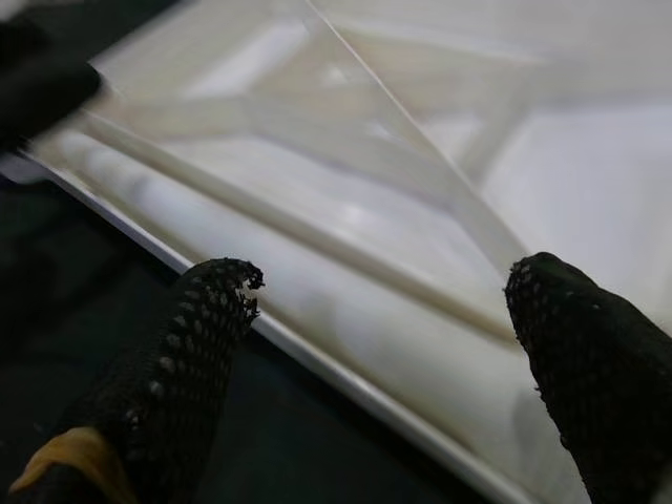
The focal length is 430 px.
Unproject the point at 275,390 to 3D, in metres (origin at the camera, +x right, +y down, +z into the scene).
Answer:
(-0.024, 0.059, 0.176)

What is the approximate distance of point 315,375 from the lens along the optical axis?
0.175 metres

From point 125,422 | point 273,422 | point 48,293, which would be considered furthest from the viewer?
point 48,293

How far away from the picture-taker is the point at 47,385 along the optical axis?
0.697ft

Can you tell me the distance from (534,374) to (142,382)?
73mm

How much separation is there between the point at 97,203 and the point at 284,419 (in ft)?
0.607

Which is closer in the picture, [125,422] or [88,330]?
[125,422]

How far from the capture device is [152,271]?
0.235 m

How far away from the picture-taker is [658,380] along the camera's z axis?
57 millimetres

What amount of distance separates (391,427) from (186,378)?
113 mm

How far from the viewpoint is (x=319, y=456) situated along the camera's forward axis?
6.33 inches

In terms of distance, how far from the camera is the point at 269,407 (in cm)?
17.4

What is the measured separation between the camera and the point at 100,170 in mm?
272

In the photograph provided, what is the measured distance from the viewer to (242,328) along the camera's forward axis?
9.2cm

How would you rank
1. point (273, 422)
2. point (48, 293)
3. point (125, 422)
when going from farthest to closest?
point (48, 293) > point (273, 422) > point (125, 422)

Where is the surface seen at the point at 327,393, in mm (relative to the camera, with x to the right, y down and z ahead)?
(-2, 59, 171)

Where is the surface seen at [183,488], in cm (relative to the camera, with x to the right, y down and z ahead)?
(-2.2, 3.6, 6.3)

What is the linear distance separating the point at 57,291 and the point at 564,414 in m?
0.267

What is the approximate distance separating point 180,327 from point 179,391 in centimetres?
1.0

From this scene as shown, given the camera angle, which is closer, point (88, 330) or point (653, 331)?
point (653, 331)

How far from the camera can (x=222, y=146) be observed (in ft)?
0.865

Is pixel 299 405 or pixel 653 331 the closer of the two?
pixel 653 331

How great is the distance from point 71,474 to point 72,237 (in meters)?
0.260
